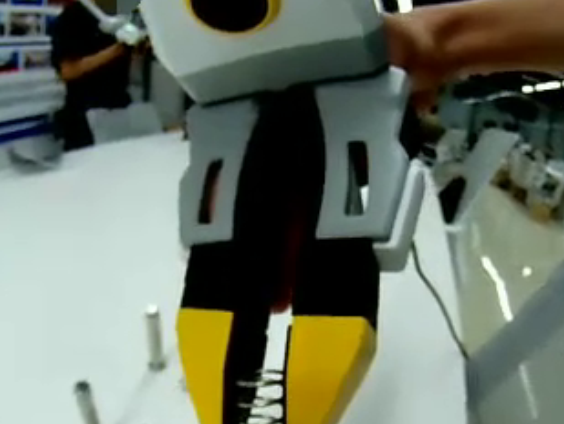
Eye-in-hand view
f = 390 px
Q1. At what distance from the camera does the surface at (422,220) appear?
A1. 81.2 centimeters.

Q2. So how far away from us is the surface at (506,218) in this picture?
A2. 434.2 centimeters.

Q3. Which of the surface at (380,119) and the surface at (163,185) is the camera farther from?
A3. The surface at (163,185).

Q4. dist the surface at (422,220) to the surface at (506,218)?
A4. 434.4 centimeters.

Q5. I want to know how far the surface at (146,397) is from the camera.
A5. 26.0 centimeters.

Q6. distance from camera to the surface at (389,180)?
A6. 10.9 centimeters.

